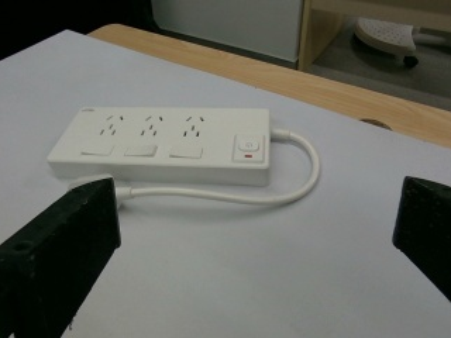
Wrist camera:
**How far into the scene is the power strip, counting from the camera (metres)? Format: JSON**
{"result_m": 0.296}

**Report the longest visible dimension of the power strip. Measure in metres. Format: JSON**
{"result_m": 0.210}

